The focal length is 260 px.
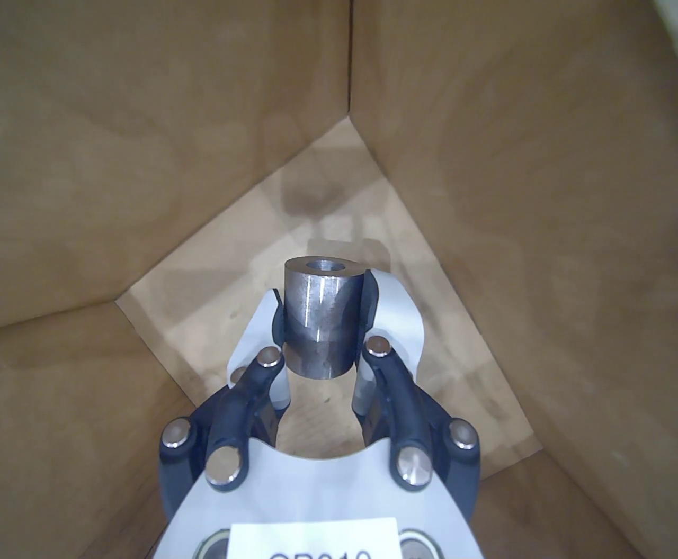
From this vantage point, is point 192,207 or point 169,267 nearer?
point 192,207

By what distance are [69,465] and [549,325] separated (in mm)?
228

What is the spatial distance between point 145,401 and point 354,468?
0.589 feet

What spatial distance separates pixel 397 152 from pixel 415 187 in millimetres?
21

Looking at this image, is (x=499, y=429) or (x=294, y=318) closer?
(x=294, y=318)

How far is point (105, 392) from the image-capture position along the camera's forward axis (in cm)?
15.1

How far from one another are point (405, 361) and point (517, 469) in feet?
0.66

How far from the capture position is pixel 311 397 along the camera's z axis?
0.20 meters

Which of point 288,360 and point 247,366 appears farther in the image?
point 288,360

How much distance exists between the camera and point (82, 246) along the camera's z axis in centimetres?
11.5

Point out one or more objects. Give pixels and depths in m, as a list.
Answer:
- dark hollow metal cylinder (318,339): 0.112 m

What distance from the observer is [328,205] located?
17.6 cm

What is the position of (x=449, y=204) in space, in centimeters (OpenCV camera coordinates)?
(5.3, -3.2, 11.4)

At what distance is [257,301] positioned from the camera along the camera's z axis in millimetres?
188

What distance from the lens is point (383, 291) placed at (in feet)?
0.34

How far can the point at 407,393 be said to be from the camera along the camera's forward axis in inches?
2.74

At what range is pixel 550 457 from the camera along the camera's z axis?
0.18 meters

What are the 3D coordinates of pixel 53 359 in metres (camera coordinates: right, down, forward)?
(-0.158, 0.047, 0.136)
